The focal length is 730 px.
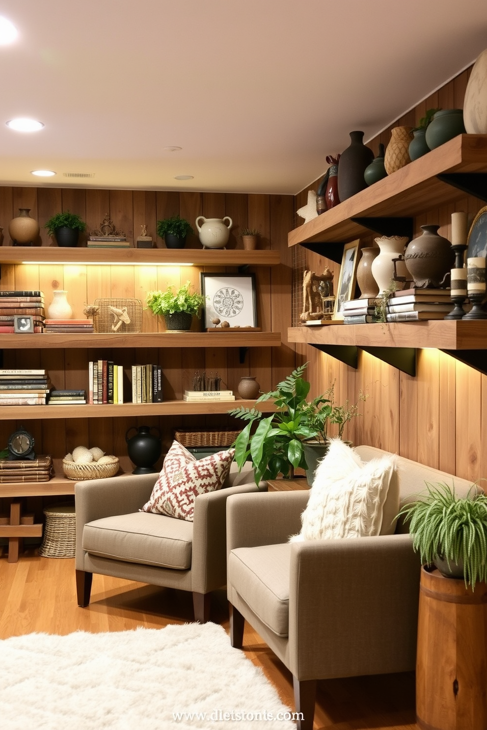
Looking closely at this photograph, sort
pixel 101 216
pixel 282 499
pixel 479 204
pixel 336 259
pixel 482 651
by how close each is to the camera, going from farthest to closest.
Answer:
pixel 101 216, pixel 336 259, pixel 282 499, pixel 479 204, pixel 482 651

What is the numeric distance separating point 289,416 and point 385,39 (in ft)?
6.21

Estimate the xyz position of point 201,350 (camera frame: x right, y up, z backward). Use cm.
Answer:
(-29, 10, -498)

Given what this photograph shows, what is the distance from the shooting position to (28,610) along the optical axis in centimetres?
356

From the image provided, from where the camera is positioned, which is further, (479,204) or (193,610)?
(193,610)

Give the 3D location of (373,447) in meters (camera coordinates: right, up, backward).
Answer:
(0.64, -0.41, -3.57)

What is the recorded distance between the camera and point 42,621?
3.41m

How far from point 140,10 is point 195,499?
203 cm

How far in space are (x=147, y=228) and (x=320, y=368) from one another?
1.51m

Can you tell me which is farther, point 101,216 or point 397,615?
point 101,216

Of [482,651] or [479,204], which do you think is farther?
[479,204]

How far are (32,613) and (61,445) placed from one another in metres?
1.47

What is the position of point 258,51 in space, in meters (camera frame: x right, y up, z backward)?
(0.05, 1.10, -2.54)

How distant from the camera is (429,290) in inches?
94.2

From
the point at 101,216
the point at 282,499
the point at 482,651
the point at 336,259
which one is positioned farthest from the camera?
the point at 101,216

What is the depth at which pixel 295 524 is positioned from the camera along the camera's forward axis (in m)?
3.08

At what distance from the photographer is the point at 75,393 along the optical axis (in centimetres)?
455

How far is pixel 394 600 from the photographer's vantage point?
2.41m

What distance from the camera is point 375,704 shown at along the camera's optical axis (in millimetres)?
2586

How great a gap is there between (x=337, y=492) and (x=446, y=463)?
1.76 feet

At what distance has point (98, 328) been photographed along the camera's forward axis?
470cm

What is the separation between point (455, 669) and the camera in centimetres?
219

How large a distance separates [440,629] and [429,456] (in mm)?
915
